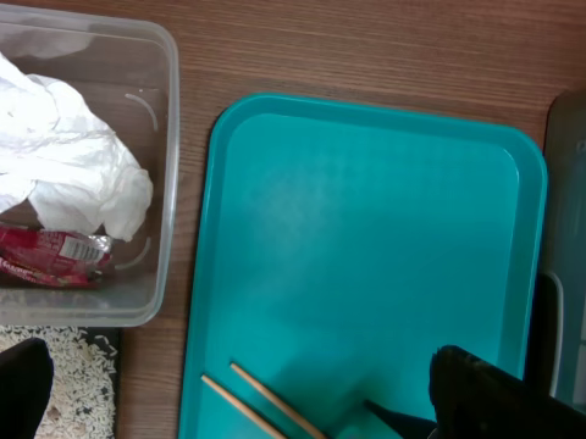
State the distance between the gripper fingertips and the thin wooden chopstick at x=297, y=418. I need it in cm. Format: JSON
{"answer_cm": 29.4}
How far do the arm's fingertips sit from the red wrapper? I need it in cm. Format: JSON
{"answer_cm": 25.9}
